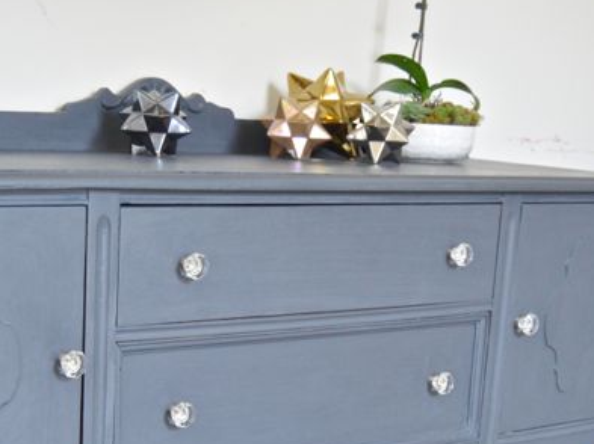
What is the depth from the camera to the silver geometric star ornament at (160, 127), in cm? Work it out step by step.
Edge pixels: (120, 128), (191, 128)
Physical span parallel to the image plane ≈ 11.7 cm
Apparent span = 191 - 120 = 71 px
Focal length ≈ 1260 px
Depth = focal length · physical span / apparent span = 1260 · 11.7 / 71 = 207.6 cm
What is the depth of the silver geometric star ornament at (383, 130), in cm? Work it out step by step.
Edge pixels: (348, 135), (409, 135)
Physical span parallel to the image plane ≈ 10.7 cm
Apparent span = 409 - 348 = 61 px
Depth = focal length · physical span / apparent span = 1260 · 10.7 / 61 = 221.0 cm
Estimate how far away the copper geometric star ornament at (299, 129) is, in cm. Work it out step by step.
Edge pixels: (267, 135), (331, 135)
Physical span parallel to the image plane ≈ 11.6 cm
Apparent span = 331 - 267 = 64 px
Depth = focal length · physical span / apparent span = 1260 · 11.6 / 64 = 228.4 cm
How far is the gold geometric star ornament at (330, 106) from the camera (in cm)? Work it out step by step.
Edge pixels: (286, 81), (352, 149)
Physical span parallel to the image plane ≈ 17.4 cm
Apparent span = √((352 - 286)² + (149 - 81)²) = 95 px
Depth = focal length · physical span / apparent span = 1260 · 17.4 / 95 = 230.8 cm
